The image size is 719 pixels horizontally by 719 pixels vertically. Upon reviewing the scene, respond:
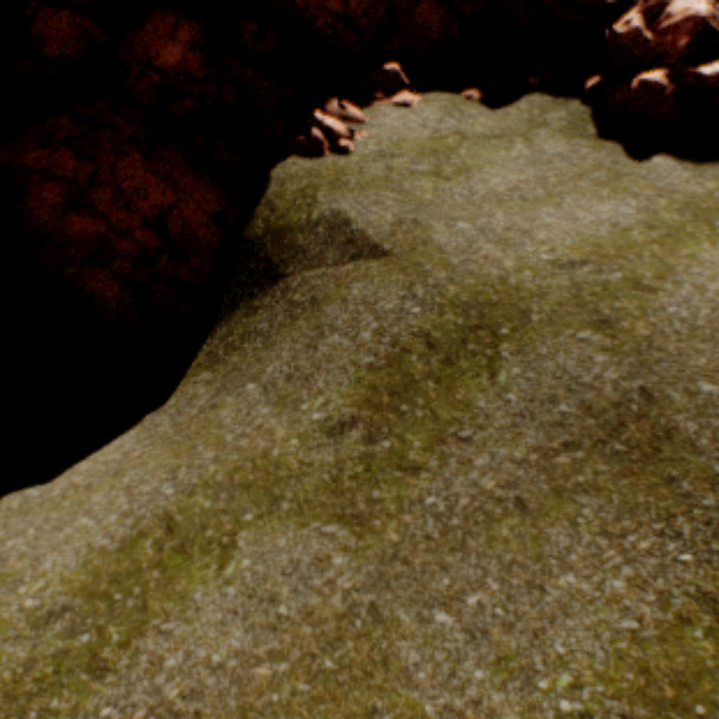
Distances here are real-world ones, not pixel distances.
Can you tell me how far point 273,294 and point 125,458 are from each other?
2.51 meters

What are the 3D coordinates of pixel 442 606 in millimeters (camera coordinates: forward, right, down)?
(5717, 632, 1914)

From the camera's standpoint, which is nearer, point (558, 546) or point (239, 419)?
point (558, 546)

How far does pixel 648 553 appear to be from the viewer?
5.79m

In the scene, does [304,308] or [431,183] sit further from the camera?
[431,183]

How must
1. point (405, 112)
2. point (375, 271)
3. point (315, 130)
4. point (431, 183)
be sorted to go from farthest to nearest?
1. point (405, 112)
2. point (315, 130)
3. point (431, 183)
4. point (375, 271)

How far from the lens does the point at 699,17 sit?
975 cm

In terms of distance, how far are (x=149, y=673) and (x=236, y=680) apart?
691mm

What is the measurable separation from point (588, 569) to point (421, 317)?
2948mm

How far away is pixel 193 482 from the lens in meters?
6.84

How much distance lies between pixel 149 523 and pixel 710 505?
15.5ft

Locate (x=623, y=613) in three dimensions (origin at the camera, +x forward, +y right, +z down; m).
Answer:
(5.51, 1.93, 1.88)

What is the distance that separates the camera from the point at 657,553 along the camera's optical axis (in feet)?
19.0

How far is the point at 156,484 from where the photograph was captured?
22.9 feet

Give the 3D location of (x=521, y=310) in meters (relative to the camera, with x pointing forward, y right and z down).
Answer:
(7.37, 1.58, -0.47)

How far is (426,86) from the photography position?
11.6 meters

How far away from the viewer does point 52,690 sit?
561cm

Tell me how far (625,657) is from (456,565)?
136 cm

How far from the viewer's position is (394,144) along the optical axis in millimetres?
10114

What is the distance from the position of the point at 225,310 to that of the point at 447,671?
523 centimetres

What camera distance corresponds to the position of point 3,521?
7239mm

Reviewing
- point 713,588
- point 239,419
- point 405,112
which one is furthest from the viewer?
point 405,112
